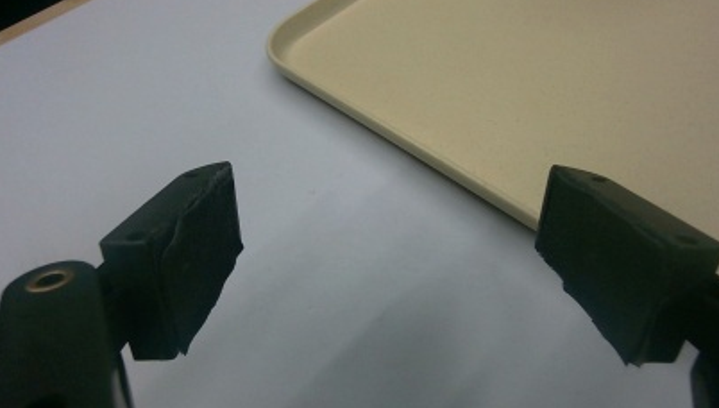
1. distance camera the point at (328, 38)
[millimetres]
231 mm
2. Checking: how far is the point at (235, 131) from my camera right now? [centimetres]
20.5 cm
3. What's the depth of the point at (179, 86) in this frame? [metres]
0.236 m
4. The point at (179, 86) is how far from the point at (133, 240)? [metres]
0.197 m
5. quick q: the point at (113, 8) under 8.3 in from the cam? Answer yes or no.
No
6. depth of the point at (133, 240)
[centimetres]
6.8 cm
